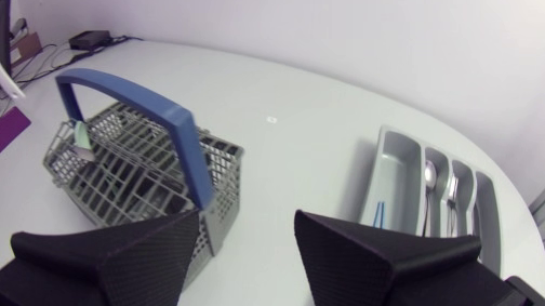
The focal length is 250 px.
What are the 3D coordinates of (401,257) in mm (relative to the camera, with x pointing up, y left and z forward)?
(-25, -32, 50)

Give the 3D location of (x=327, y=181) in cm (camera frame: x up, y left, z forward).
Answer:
(-4.5, -8.9, 38.9)

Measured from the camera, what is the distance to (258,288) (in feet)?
0.852

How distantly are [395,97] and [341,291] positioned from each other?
26.52 inches

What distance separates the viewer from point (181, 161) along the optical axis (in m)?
0.160

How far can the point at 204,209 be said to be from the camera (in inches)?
7.69

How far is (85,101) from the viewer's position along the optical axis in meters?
0.503

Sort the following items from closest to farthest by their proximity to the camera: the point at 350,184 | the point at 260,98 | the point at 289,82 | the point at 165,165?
the point at 165,165 < the point at 350,184 < the point at 260,98 < the point at 289,82

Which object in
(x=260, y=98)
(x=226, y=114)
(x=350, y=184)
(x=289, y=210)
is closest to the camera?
(x=289, y=210)

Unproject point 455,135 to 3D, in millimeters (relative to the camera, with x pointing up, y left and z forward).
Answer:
(45, -500, 530)

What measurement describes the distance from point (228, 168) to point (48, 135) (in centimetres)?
51.5

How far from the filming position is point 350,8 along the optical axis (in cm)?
52.0

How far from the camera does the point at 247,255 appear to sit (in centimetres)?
28.9

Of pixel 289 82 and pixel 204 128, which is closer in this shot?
pixel 204 128

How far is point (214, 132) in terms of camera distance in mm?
448

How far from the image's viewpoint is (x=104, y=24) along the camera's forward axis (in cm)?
84.2

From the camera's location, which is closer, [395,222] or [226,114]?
[395,222]

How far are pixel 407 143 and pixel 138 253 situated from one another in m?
0.453

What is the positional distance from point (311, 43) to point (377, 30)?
188 millimetres

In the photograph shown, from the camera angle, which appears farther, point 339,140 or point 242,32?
point 242,32

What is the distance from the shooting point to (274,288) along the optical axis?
261 mm

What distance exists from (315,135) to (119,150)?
0.345 m

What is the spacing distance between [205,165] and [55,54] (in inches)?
51.18
